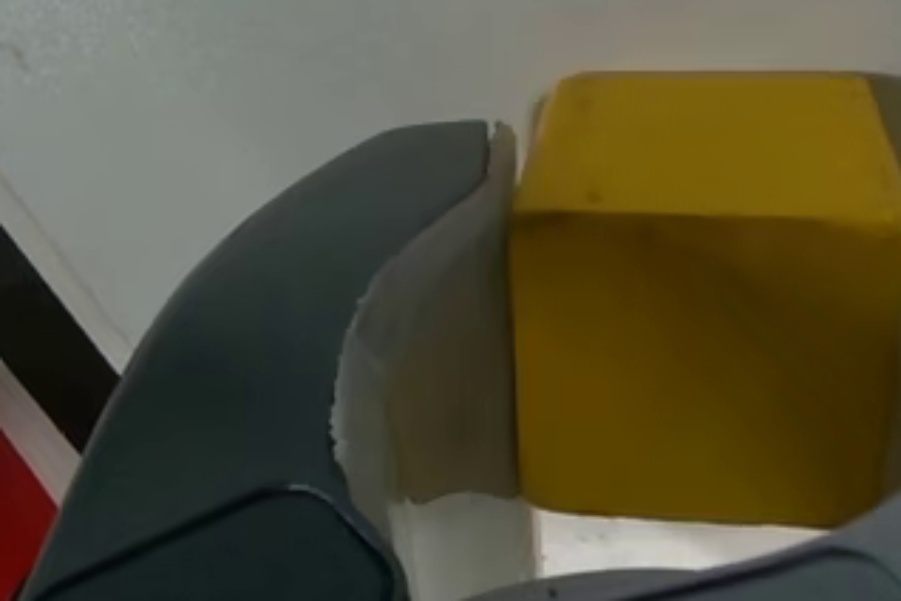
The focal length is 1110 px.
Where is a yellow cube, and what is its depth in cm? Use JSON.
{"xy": [715, 222], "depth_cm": 10.6}
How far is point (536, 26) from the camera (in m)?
0.145
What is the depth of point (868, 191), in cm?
10.9
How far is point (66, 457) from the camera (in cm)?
19.3
